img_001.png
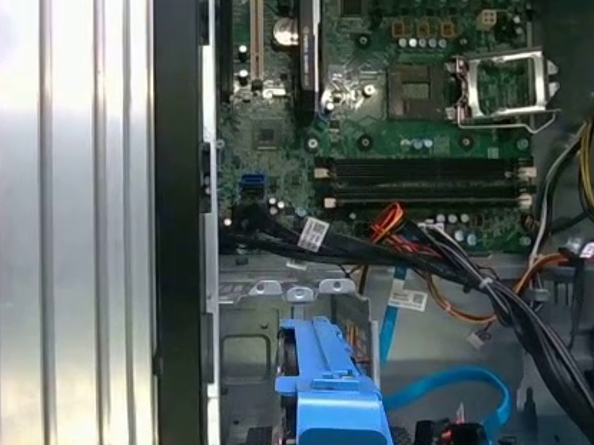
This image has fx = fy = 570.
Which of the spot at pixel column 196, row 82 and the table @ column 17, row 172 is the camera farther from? table @ column 17, row 172
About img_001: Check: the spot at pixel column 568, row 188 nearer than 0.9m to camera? yes
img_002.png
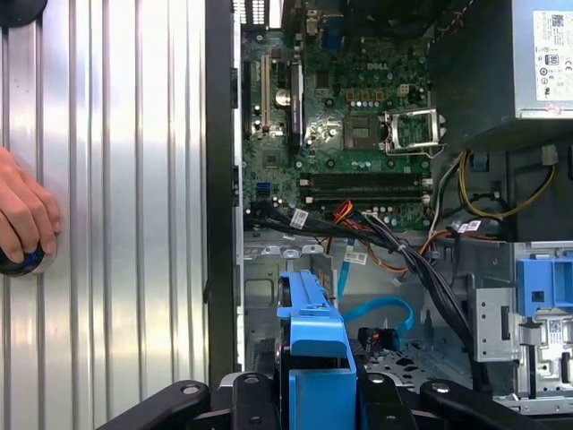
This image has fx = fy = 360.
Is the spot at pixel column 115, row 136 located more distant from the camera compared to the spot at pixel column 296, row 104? yes
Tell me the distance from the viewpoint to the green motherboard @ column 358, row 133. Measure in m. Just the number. 0.433
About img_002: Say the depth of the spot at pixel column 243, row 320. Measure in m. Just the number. 0.273
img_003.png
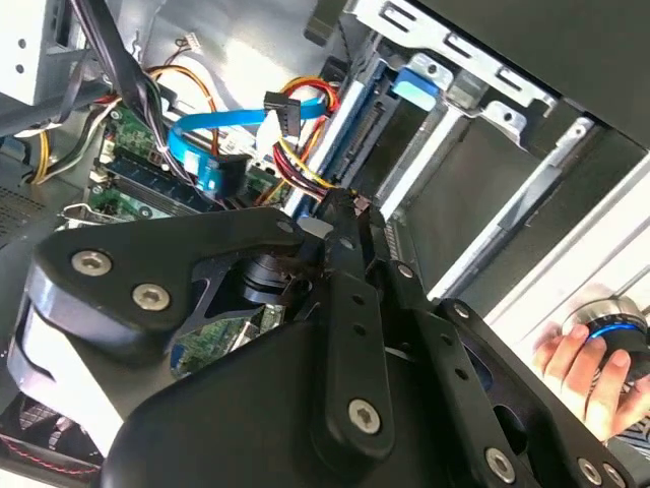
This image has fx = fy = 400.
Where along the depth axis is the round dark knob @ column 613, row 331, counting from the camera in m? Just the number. 0.369
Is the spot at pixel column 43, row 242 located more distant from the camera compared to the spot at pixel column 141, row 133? no
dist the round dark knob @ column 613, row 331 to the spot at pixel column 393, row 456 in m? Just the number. 0.401
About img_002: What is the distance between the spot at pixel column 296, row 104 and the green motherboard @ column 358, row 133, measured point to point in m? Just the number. 0.108
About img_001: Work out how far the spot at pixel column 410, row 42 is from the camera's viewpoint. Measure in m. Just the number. 0.420
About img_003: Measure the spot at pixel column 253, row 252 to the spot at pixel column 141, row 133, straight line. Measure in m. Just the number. 0.265
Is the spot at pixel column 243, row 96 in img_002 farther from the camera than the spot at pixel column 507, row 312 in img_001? yes
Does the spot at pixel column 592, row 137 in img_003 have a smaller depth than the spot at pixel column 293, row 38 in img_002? yes
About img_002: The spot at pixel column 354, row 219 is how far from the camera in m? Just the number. 0.384
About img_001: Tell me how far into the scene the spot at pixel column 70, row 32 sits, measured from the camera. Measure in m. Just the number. 0.420
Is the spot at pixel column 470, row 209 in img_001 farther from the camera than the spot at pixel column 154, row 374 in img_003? yes
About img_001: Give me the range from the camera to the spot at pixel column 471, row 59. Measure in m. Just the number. 0.413
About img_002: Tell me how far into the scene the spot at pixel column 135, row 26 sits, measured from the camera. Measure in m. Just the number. 0.438
